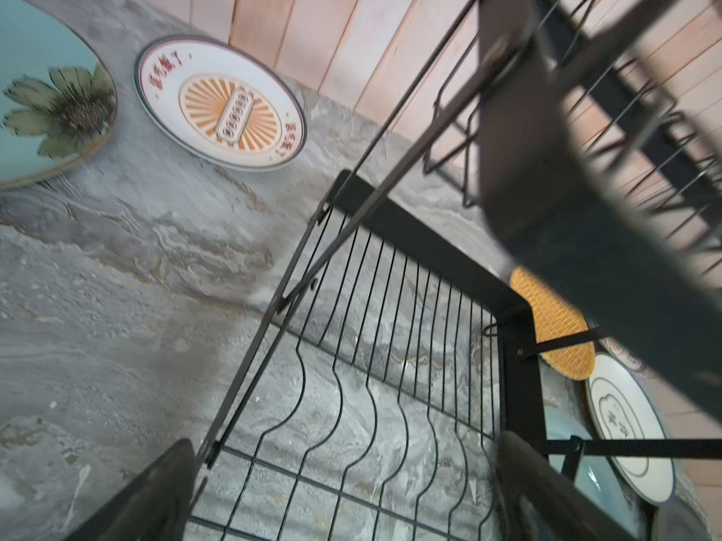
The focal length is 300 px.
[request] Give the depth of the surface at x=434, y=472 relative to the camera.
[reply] about 29.2cm
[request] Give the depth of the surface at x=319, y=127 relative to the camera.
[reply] about 42.3cm
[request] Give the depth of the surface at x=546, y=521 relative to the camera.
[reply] about 7.2cm
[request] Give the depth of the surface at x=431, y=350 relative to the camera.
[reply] about 35.4cm
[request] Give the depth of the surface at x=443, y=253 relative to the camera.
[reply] about 38.0cm
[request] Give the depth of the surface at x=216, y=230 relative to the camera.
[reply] about 28.1cm
